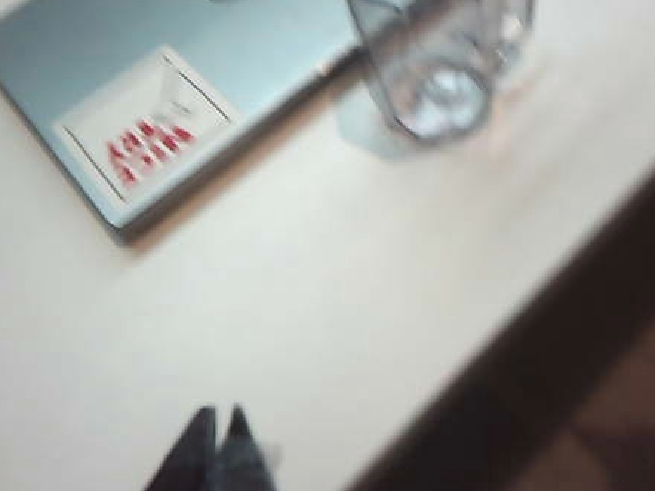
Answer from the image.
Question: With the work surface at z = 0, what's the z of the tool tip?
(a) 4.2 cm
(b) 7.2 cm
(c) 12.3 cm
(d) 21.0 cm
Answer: d

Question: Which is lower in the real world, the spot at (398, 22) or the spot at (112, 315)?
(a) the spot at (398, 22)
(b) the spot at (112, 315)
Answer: b

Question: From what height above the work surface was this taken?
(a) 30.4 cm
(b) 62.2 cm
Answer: a

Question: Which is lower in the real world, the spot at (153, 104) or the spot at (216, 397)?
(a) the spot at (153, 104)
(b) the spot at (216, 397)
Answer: b

